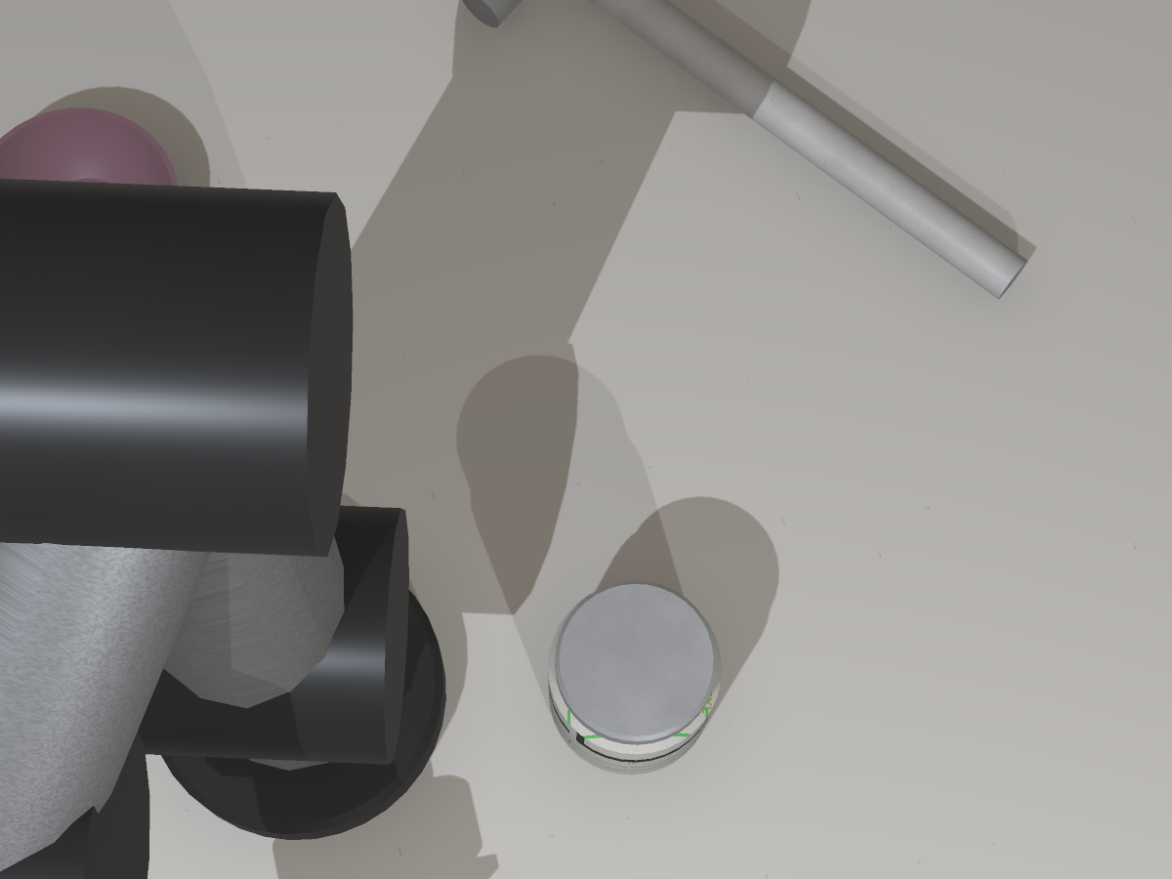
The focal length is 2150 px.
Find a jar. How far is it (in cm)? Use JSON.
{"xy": [633, 677], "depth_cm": 97.2}
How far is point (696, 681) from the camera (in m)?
0.97
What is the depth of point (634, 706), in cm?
96.8
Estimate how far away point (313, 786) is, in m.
1.02
